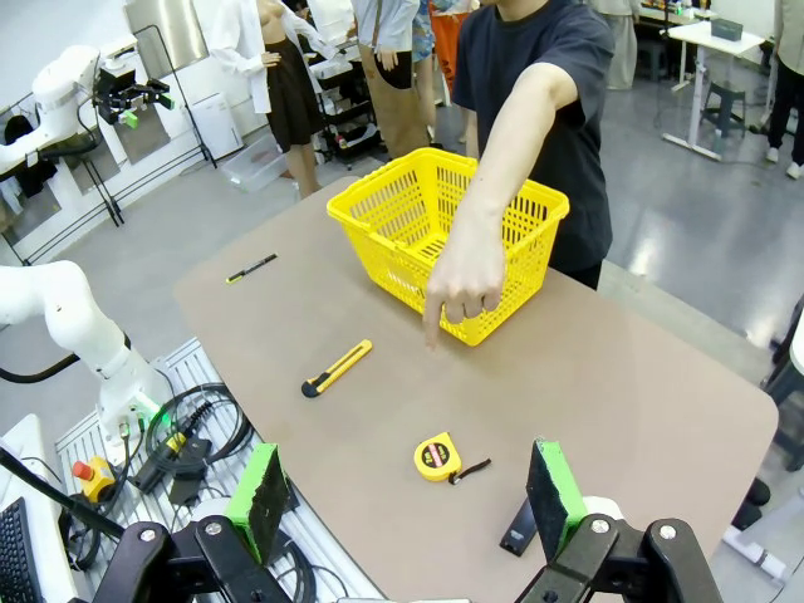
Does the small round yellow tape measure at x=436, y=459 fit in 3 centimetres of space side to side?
no
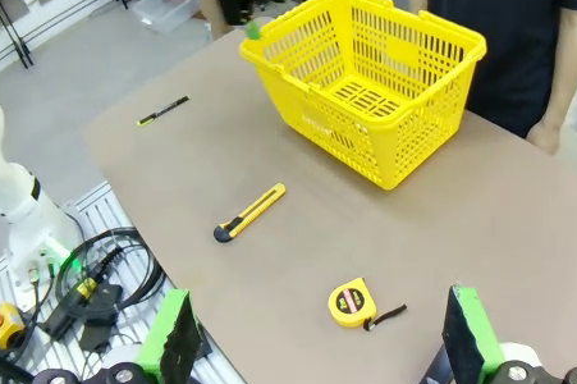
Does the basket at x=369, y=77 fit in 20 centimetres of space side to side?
no
